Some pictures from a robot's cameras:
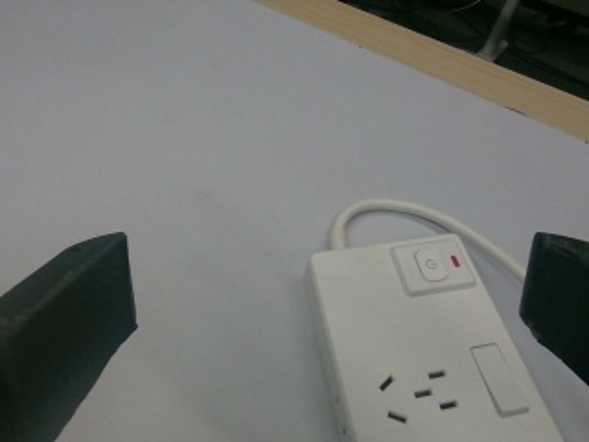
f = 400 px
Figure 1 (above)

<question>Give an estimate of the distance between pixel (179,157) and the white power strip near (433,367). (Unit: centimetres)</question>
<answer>Around 20.2 cm</answer>
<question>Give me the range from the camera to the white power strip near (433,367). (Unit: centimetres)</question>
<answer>Around 17.7 cm</answer>
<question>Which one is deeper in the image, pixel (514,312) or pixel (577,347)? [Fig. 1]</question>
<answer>Pixel (514,312)</answer>
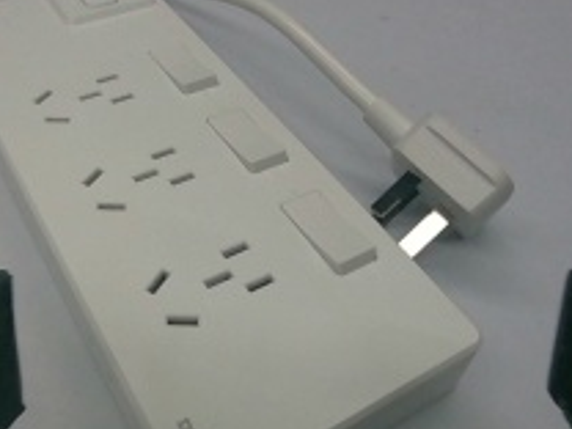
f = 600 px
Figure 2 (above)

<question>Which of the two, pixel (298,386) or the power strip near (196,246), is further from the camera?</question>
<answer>The power strip near (196,246)</answer>
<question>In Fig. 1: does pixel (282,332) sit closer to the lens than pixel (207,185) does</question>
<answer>Yes</answer>
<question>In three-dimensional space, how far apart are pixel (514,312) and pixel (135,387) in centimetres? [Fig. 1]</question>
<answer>Around 20.2 cm</answer>
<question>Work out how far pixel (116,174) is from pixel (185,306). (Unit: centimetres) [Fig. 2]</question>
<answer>Around 5.2 cm</answer>
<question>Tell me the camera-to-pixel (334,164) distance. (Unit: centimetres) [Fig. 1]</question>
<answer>Around 27.9 cm</answer>
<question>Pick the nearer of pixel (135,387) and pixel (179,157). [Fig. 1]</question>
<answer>Pixel (135,387)</answer>
